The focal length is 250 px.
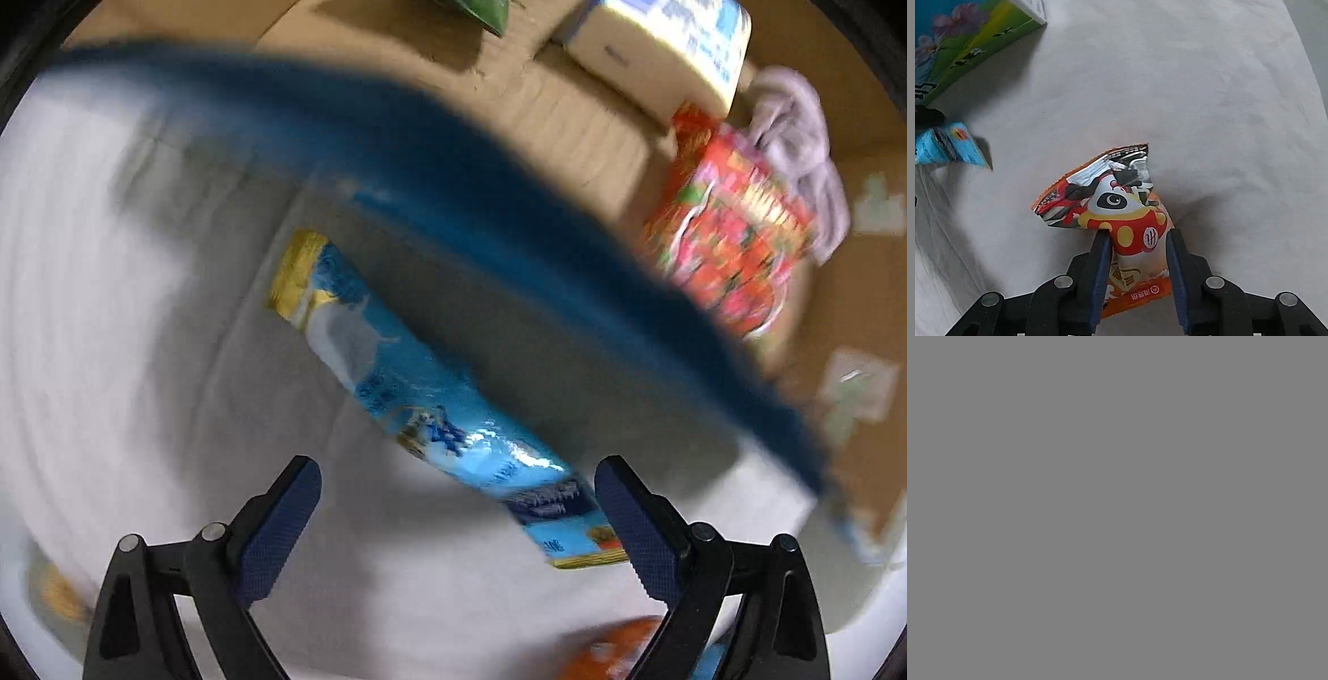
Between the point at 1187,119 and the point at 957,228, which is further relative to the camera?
the point at 957,228

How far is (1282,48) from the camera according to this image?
125 millimetres

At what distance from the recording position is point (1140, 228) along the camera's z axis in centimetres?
11.4

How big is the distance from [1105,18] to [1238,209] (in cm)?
15.3

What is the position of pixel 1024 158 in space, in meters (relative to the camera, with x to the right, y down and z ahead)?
(-0.068, -0.007, 0.164)

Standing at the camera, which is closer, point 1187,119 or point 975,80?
point 1187,119

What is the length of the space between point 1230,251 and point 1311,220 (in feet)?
0.215

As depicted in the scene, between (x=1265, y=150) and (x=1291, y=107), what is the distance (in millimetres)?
36

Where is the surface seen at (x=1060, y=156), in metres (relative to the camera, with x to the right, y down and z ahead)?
(-0.040, -0.007, 0.158)

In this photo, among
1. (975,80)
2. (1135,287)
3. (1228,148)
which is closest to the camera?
(1135,287)

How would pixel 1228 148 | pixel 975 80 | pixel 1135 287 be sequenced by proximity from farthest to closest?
1. pixel 975 80
2. pixel 1228 148
3. pixel 1135 287

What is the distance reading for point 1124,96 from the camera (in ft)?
0.483

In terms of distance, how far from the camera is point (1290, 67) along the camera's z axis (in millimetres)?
126

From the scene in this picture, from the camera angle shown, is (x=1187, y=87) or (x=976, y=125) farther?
(x=976, y=125)

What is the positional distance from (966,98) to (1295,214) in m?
0.266

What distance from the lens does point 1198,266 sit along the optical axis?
0.259 ft

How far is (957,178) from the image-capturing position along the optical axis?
17.8 centimetres

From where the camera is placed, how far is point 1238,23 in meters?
0.129

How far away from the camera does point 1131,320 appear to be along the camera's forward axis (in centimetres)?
16.3

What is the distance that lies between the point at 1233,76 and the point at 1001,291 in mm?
247

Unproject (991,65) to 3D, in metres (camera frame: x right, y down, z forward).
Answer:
(-0.103, -0.080, 0.162)

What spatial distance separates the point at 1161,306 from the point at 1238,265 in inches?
2.45

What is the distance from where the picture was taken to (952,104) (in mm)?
172
